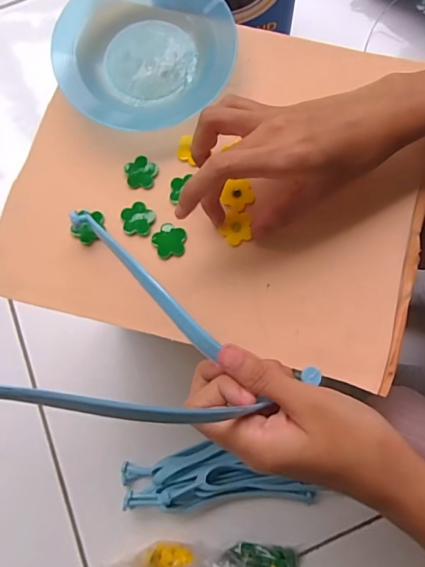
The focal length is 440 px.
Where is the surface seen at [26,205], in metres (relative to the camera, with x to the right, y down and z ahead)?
(-0.128, -0.055, 0.303)

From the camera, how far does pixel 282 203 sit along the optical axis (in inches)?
10.81

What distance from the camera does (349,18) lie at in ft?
2.248

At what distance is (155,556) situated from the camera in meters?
0.512

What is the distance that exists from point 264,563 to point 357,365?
312mm

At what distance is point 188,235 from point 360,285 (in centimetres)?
12.2

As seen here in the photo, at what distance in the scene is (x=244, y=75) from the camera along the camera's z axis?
1.022 ft

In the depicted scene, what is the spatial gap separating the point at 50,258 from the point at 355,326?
209 mm

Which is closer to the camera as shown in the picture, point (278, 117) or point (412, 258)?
point (278, 117)

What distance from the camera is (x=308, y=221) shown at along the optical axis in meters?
0.283

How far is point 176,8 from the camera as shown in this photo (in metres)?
0.309

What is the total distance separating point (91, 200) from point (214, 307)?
114 mm

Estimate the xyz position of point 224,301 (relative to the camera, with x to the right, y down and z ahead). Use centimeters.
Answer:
(0.8, 1.1, 29.8)

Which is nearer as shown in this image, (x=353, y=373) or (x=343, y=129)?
(x=343, y=129)

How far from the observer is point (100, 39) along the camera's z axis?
1.025 ft

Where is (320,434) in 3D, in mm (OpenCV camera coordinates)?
(53, 73, 226)

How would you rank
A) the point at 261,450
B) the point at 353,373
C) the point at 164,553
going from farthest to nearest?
the point at 164,553
the point at 353,373
the point at 261,450

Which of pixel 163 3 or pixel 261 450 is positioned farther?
pixel 163 3

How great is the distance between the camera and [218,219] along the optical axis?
0.957ft

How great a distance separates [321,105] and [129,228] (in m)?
0.152

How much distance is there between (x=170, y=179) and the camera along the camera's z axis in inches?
12.10

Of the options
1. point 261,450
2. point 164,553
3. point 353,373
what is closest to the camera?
point 261,450

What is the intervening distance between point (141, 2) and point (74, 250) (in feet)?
0.648
